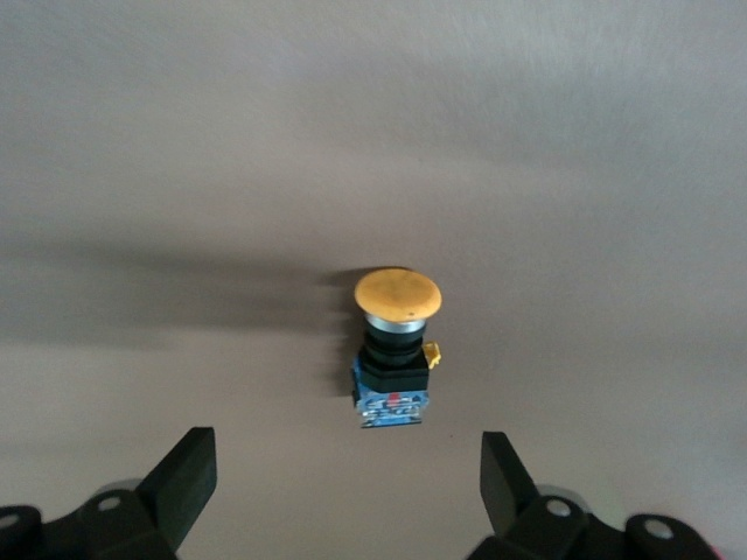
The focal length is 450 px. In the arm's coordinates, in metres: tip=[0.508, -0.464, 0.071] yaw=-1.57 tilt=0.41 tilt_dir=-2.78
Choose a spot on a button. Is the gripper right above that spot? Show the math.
Button: at (393, 350)
Spot straight below the gripper: (333, 336)
Error right in the image: about 0.026 m
Error up in the image: about 0.008 m (as if seen from straight overhead; perspective puts the point's pixel below the landing spot)
Image right, in the arm's axes = (cos(yaw), sin(yaw)) = (cos(-1.57), sin(-1.57)) = (0.001, -1.000)
Image up, in the arm's axes = (-sin(yaw), cos(yaw)) = (1.000, 0.001)
Move = error right * image right + error up * image up = 0.026 * (0.001, -1.000) + 0.008 * (1.000, 0.001) = (0.008, -0.026) m
New position = tip + move = (0.508, -0.464) + (0.008, -0.026) = (0.516, -0.490) m
Distance to move = sqrt(0.008^2 + (-0.026)^2) = 0.027 m
Lined up (within 0.02 m)? 0.027 >= 0.02, so no
